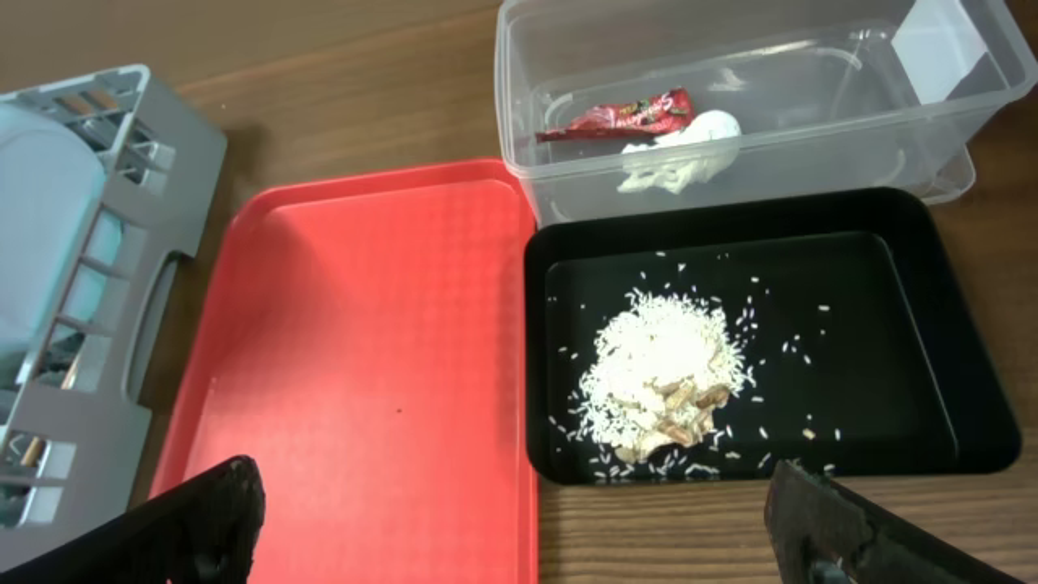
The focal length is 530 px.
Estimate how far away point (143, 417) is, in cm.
43.9
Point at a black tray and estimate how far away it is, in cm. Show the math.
Pixel: (896, 386)
Endpoints: (527, 342), (974, 329)
Span in the image = √((974 - 527)² + (342 - 329)²) = 447 px
Physical span ≈ 27.2 cm
Distance from the camera = focal length × physical span / span in the image = 530 × 27.2 / 447 = 32.3 cm
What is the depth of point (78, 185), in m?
0.41
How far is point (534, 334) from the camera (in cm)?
37.8
